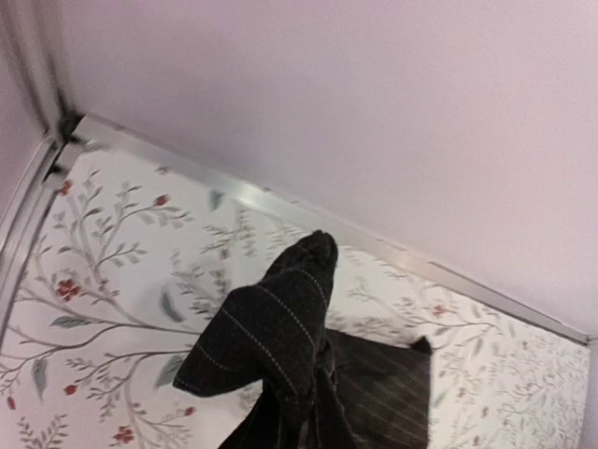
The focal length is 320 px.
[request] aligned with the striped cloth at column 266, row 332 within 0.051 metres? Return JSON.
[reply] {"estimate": true}
